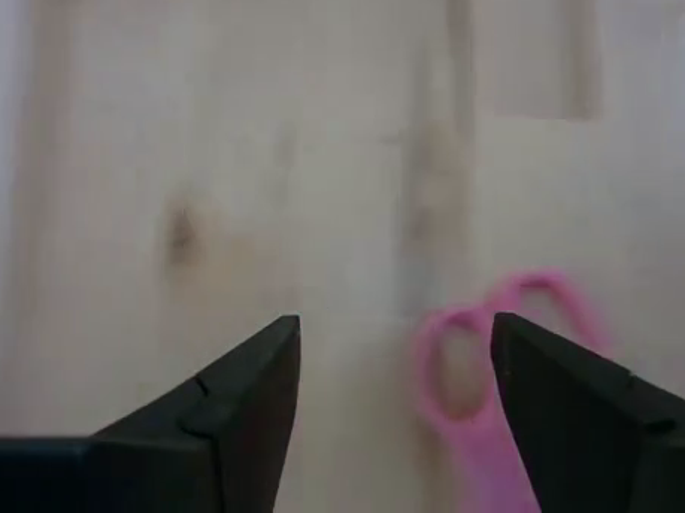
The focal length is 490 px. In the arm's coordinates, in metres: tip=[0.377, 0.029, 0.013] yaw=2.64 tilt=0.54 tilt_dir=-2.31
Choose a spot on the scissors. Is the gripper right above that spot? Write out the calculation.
Scissors: at (478, 437)
Spot straight below the gripper: (379, 334)
Gap right in the picture ≈ 0.028 m
Gap up in the picture ≈ -0.029 m
Picture right, in the arm's axes = (cos(yaw), sin(yaw)) = (cos(2.64), sin(2.64)) = (-0.877, 0.481)
Picture up, in the arm's axes = (-sin(yaw), cos(yaw)) = (-0.481, -0.877)
Move = gap right × picture right + gap up × picture up = 0.028 × (-0.877, 0.481) + (-0.029) × (-0.481, -0.877) = (-0.011, 0.039) m
New position = tip + move = (0.377, 0.029) + (-0.011, 0.039) = (0.366, 0.068) m
Length of the move = √((-0.011)² + 0.039²) = 0.041 m
Lined up (within 0.02 m)? 0.041 ≥ 0.02, so no
